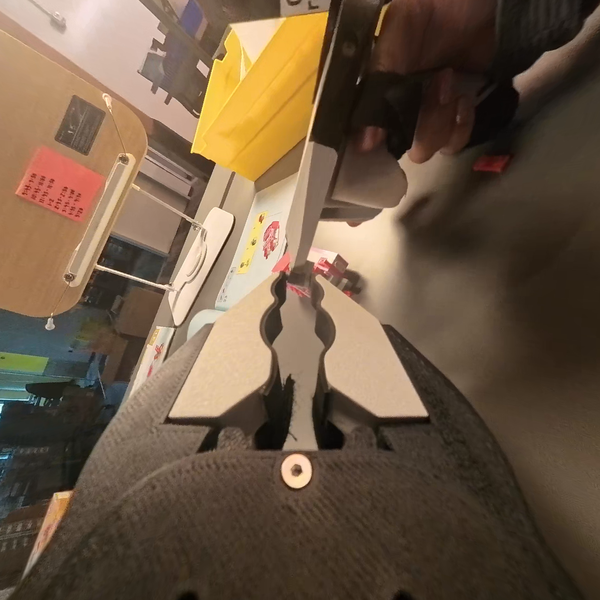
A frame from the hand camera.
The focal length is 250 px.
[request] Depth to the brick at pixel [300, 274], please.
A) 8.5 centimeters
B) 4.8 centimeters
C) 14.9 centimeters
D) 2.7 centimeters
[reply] C
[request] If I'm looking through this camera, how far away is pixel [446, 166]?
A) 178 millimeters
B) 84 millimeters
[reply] A
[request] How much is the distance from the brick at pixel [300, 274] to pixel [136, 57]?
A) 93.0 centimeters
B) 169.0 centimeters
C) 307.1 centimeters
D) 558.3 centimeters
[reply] D
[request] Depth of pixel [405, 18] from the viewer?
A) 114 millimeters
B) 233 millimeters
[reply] A
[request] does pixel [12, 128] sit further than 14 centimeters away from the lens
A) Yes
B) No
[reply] A
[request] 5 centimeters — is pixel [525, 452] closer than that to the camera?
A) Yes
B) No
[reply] B
